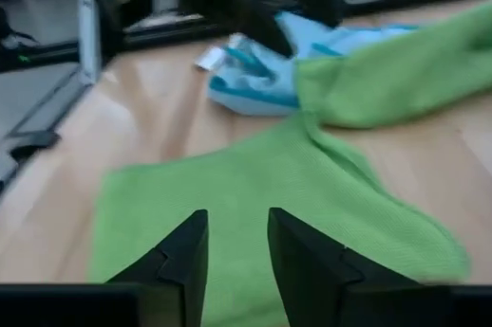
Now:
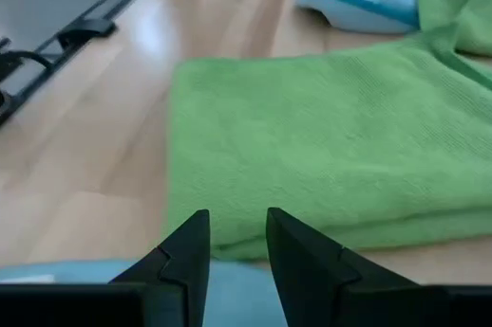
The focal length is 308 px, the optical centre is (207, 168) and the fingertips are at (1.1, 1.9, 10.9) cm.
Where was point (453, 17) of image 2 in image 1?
[323, 99]
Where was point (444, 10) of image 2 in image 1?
[316, 94]
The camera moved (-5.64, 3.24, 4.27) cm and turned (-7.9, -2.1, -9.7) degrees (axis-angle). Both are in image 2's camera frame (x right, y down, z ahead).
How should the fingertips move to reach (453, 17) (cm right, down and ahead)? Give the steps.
Same point in image 1: (323, 99)
Lens distortion: small
Corrected for the turn = (323, 99) rotated by (7.9, 2.1, 9.7) degrees = (355, 74)
Disparity in x = 355 - 453 = -98 px
Pixels from centre = 355 - 207 = 148 px
Depth = (focal length * move right - pixels from centre * move ahead) / disparity = (308 * (-5.64) - 148 * 4.27) / (-98) = (-1737.12 - 631.96) / (-98) = -2369.08 / (-98) = 24.2 cm
Right of the camera ≈ 19.6 cm
Down from the camera ≈ -12.1 cm
Offset = (right, down, depth) - fingertips = (19.6, -12.1, 24.2) - (1.1, 1.9, 10.9) = (18.5, -14.0, 13.3) cm
Between the fingers? no
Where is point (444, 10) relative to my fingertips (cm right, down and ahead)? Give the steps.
Same point in image 1: (316, 94)
Lens distortion: small
Corrected for the turn = (316, 94) rotated by (7.9, 2.1, 9.7) degrees = (349, 68)
Disparity in x = 349 - 444 = -95 px
Pixels from centre = 349 - 207 = 142 px
Depth = (focal length * move right - pixels from centre * move ahead) / disparity = (308 * (-5.64) - 142 * 4.27) / (-95) = (-1737.12 - 606.34) / (-95) = -2343.46 / (-95) = 24.7 cm
Right of the camera ≈ 19.2 cm
Down from the camera ≈ -12.9 cm
Offset = (right, down, depth) - fingertips = (19.2, -12.9, 24.7) - (1.1, 1.9, 10.9) = (18.1, -14.8, 13.8) cm
Between the fingers? no
